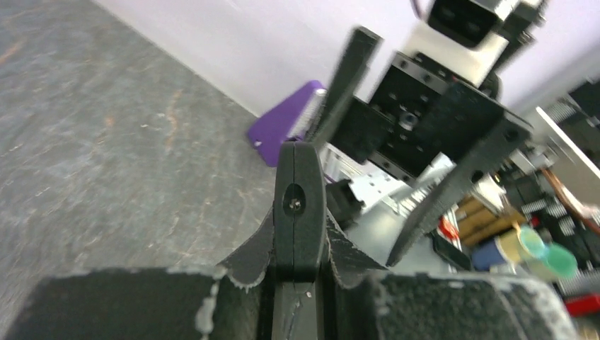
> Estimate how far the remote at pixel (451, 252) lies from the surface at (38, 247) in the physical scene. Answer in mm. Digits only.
944
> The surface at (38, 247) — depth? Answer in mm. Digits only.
365
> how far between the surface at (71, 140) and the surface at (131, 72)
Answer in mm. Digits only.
214
